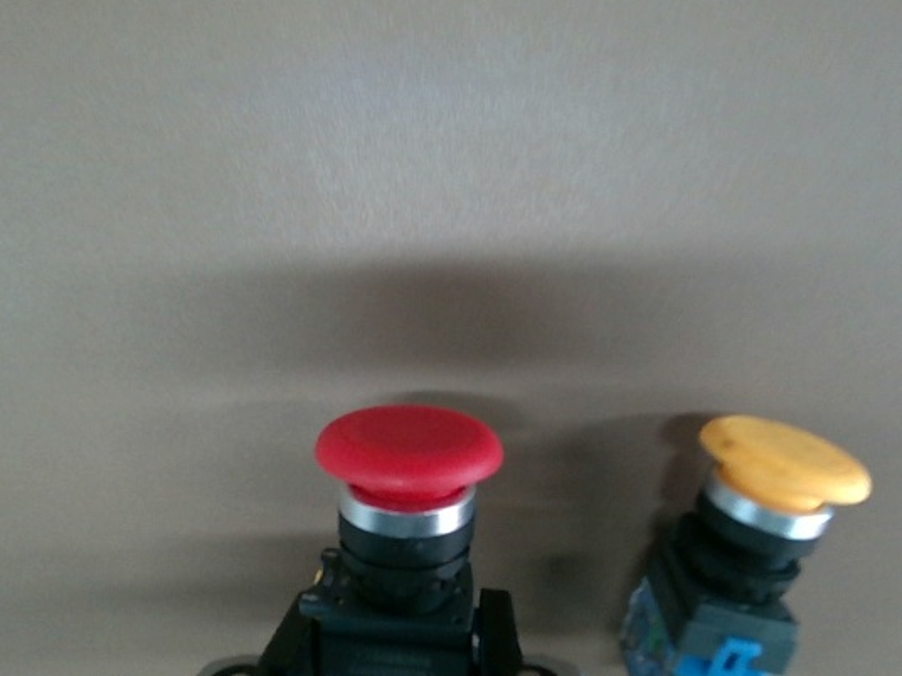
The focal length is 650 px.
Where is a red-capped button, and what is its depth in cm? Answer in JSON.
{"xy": [404, 458], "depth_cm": 13.4}
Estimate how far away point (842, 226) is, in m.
0.168
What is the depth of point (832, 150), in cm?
16.4
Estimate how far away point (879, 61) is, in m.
0.158
